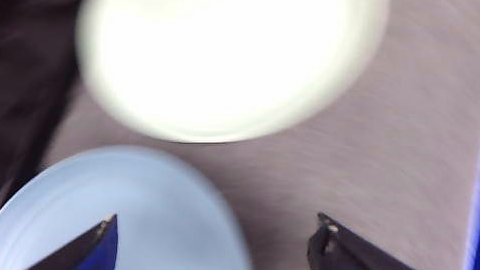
the green plate seen at <229, 18> along-axis offset from fingertips: 227 millimetres
the blue plate seen at <160, 269> along-axis offset from fingertips: 130 millimetres
the blue plate seen at <160, 269> horizontal side vs hand: left
the green plate seen at <229, 18> alignment move from the gripper's centerline: 9 millimetres to the right and 38 millimetres up
